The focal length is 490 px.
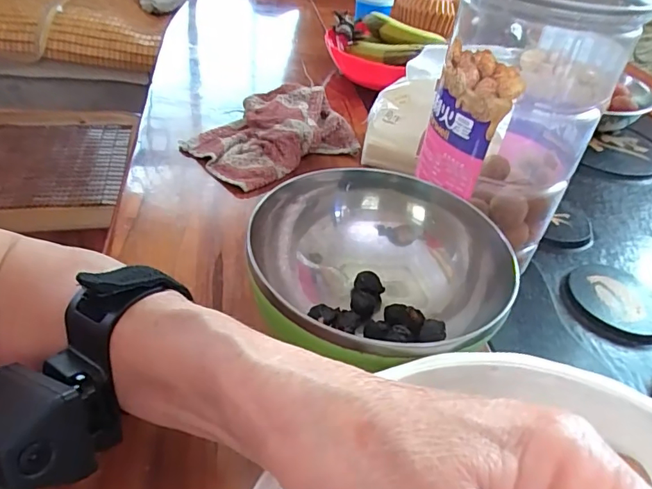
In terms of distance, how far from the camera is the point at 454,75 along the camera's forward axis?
30.3cm

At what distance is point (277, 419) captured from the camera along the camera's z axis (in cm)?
13.5

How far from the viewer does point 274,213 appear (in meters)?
0.31

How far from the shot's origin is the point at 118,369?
0.643 ft

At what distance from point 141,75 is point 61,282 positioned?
1915 mm

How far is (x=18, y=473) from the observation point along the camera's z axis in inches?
6.58

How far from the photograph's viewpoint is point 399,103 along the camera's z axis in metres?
0.49

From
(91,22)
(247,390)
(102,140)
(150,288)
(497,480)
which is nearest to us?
(497,480)

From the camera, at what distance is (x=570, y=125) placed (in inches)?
13.87

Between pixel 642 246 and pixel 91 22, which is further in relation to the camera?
pixel 91 22

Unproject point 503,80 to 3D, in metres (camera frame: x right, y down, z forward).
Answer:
(0.101, -0.093, 0.278)

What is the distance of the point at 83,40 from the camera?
187.5 centimetres

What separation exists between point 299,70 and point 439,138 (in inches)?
17.32

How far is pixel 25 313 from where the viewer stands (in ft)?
0.80

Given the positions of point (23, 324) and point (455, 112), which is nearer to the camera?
point (23, 324)

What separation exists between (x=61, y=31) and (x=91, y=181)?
1.27m

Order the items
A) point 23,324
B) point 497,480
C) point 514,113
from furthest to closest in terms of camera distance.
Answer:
point 514,113 > point 23,324 > point 497,480

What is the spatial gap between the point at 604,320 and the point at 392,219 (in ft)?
0.64

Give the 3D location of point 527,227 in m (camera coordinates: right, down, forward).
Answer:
(0.139, -0.012, 0.342)

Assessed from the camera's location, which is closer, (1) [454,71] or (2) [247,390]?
(2) [247,390]

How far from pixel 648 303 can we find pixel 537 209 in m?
0.15

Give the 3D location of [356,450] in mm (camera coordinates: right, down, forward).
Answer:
(7, 50, 122)

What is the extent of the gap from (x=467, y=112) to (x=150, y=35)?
75.66 inches
